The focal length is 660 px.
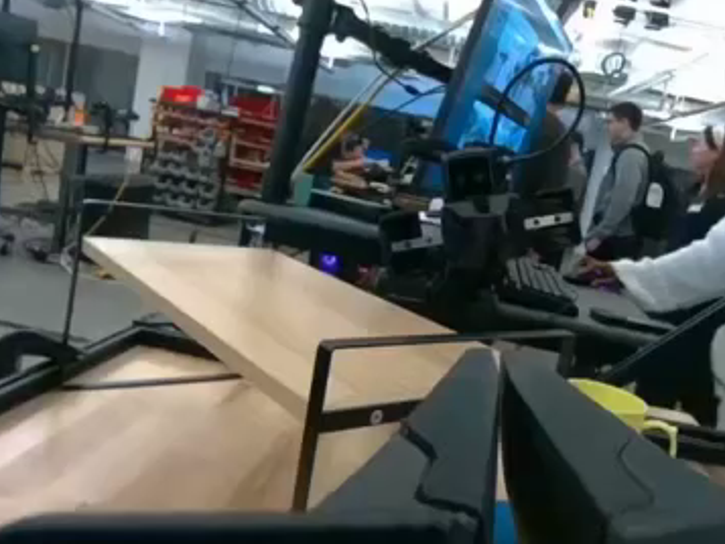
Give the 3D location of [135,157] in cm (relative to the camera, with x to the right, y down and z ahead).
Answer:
(-161.9, -83.0, 493.2)

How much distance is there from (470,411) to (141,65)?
560.7 cm

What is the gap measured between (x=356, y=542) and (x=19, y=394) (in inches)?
30.57

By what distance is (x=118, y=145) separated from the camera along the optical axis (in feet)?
15.864

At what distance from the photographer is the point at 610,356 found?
78.6 cm

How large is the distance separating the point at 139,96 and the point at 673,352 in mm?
5092

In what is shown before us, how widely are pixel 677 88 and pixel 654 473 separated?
5.448m

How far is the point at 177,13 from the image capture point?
5154mm

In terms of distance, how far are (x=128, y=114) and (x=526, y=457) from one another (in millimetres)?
5552

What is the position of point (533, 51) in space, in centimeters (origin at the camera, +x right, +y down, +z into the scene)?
(34.1, -44.0, 127.4)

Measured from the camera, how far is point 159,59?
17.021ft

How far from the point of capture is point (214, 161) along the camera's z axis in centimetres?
519.3

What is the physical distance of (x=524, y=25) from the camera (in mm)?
1172

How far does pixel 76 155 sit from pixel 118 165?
0.290 meters

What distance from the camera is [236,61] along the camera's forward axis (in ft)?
17.099

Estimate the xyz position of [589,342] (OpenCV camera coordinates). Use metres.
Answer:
(0.278, 0.085, 0.777)

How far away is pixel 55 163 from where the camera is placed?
4.781 m

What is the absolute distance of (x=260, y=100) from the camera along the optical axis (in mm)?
5259
